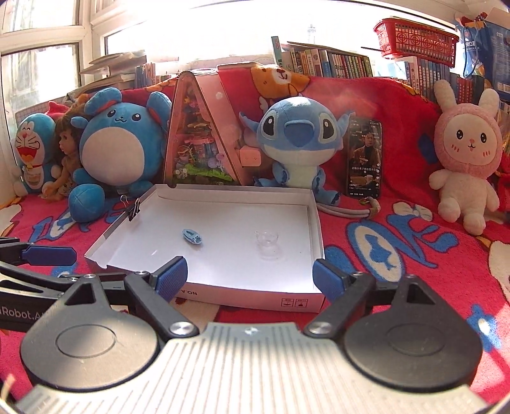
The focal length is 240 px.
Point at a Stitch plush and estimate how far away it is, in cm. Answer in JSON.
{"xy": [298, 132], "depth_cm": 36.0}
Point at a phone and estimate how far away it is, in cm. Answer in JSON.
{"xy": [365, 132], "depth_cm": 42.9}
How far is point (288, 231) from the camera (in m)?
0.35
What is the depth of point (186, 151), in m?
0.45
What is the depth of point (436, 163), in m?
0.40
